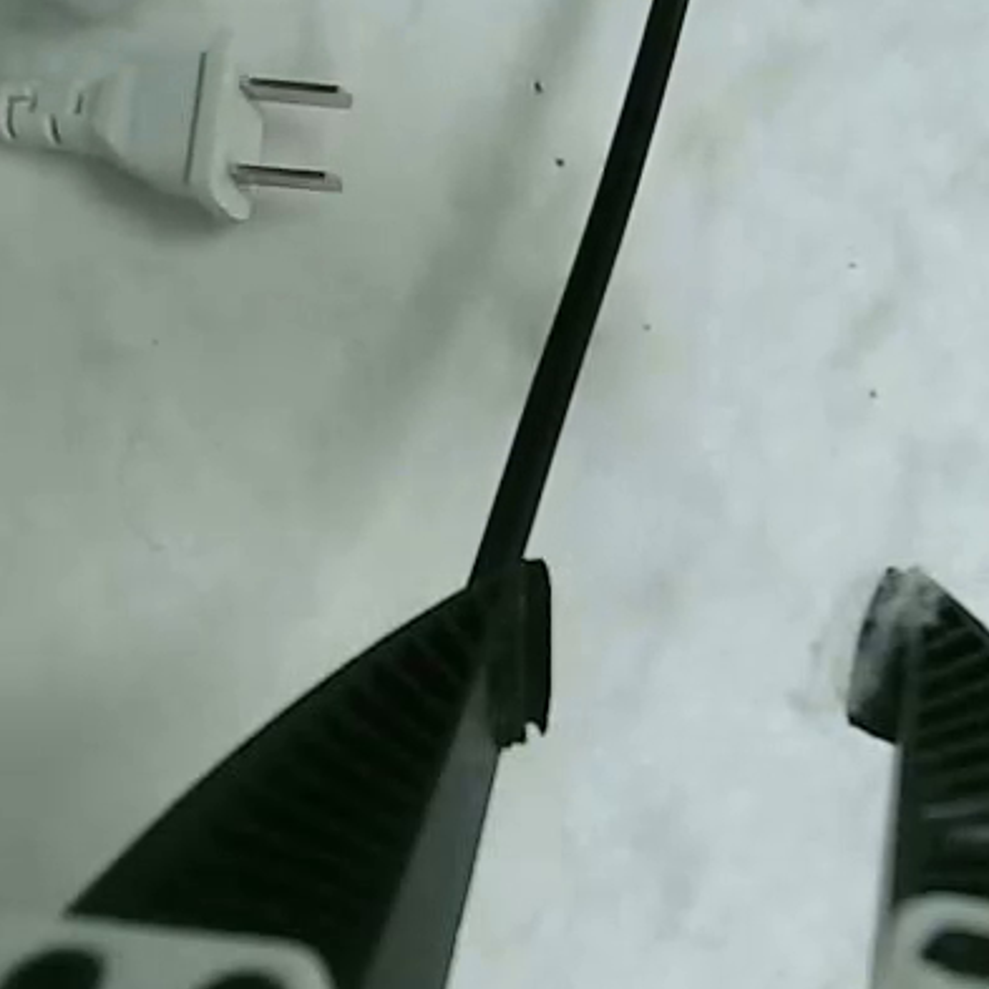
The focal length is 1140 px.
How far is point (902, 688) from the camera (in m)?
0.114
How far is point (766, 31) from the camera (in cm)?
17.9
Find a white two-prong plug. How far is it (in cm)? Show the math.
Location: (174, 117)
Edge pixels: (151, 185), (197, 54)
Size in the image = √((197 - 151)² + (185 - 54)²) = 139 px
Physical size ≈ 2.1 cm
Distance = focal length · physical size / size in the image = 1140 · 2.1 / 139 = 17.2 cm
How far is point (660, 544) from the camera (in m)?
0.181
